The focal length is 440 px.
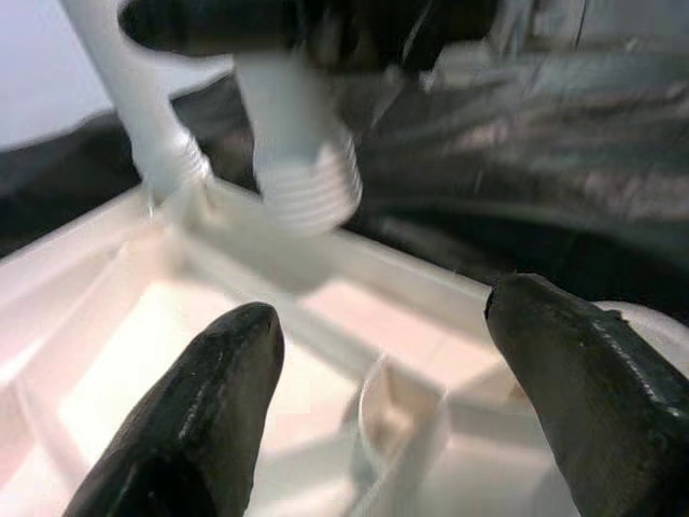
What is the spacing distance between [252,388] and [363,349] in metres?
0.133

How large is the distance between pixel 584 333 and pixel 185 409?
2.47 inches

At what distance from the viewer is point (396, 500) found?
16.0cm

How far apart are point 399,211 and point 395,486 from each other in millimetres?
182

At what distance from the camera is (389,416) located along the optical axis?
18.0cm

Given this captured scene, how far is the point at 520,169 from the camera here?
0.323m

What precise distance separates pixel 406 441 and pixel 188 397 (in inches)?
5.13

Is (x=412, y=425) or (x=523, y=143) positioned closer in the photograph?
(x=412, y=425)

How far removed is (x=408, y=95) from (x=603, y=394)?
17.06 inches

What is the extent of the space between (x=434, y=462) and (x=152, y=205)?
0.844 ft

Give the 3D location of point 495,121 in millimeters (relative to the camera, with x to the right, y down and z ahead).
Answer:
(129, -120, 387)

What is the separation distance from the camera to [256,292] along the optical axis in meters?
0.255

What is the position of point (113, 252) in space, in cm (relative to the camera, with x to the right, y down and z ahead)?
(-15.6, -0.3, 29.0)

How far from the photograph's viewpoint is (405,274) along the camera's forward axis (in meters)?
0.228

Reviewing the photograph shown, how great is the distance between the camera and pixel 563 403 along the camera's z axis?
0.076 m

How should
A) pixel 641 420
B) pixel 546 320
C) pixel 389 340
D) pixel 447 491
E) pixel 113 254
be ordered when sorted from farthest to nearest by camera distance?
pixel 113 254
pixel 389 340
pixel 447 491
pixel 546 320
pixel 641 420

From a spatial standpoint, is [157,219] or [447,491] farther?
[157,219]

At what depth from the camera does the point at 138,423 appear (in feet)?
0.200

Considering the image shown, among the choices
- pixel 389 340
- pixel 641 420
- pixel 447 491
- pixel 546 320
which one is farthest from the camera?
pixel 389 340

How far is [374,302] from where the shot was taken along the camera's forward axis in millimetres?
232

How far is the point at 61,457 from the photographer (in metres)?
0.196

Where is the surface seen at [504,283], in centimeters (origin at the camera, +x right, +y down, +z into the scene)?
(3.6, 0.6, 10.1)

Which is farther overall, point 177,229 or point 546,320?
point 177,229
